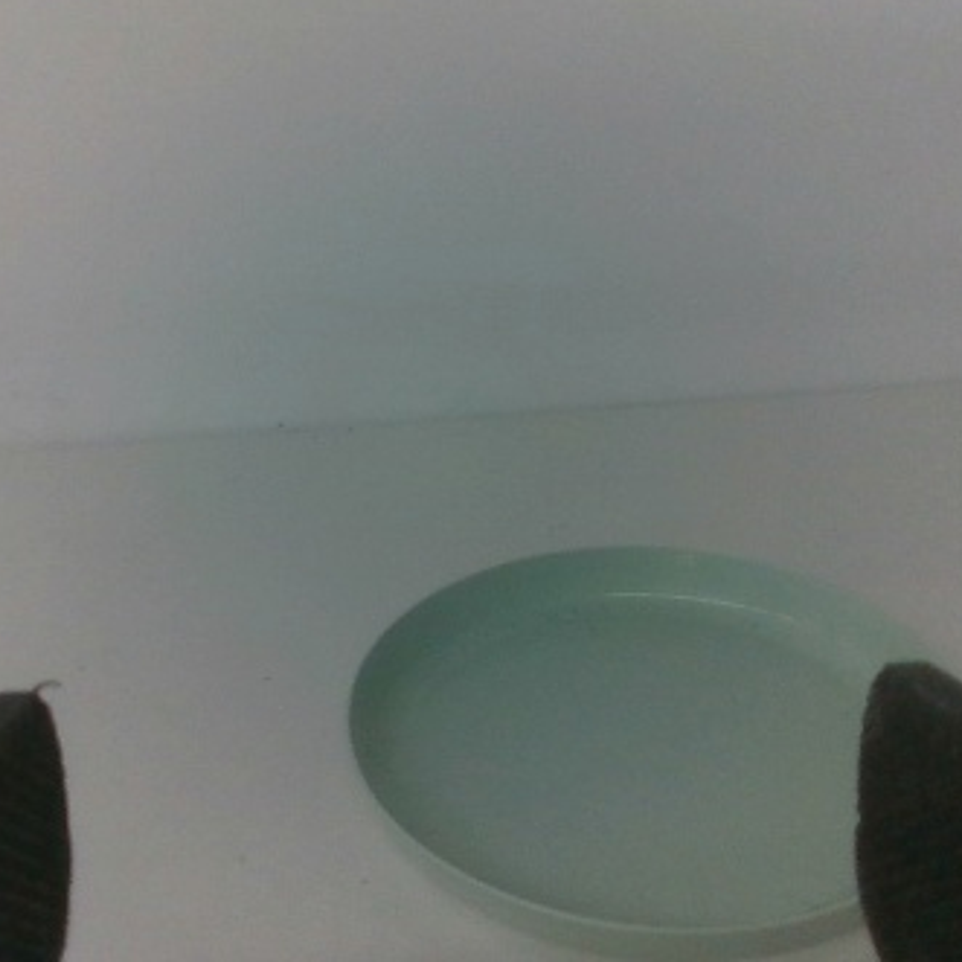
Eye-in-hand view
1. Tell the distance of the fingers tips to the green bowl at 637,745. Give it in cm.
30.6 centimeters
